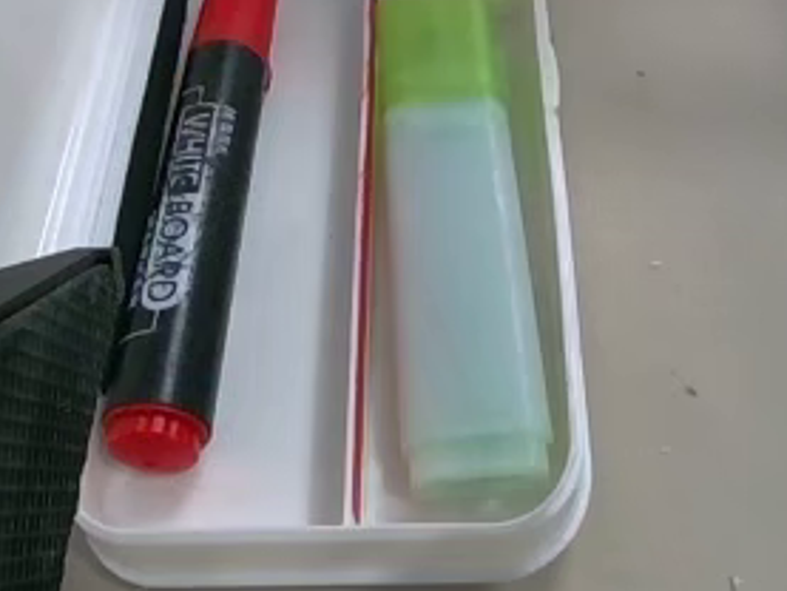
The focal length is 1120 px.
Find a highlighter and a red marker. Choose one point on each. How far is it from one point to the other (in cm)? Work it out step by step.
Highlighter: pixel (450, 248), depth ≈ 20.7 cm
Red marker: pixel (197, 220), depth ≈ 20.0 cm
Offset in the image plane ≈ 4.6 cm
Depth offset = 20.7 - 20.0 = 0.7 cm
Straight-line distance = √(offset in the image plane² + depth offset²) = √(4.6² + 0.7²) = 4.7 cm
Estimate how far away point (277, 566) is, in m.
0.17
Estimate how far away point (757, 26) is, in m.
0.25
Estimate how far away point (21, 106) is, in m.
0.19
